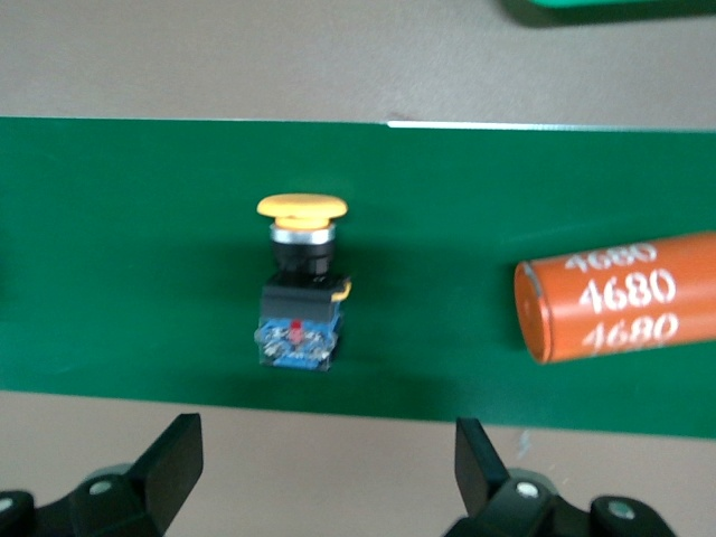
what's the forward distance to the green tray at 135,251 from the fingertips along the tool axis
64 mm
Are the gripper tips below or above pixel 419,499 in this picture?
above
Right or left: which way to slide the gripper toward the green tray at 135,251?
left
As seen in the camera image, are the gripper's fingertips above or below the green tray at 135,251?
below
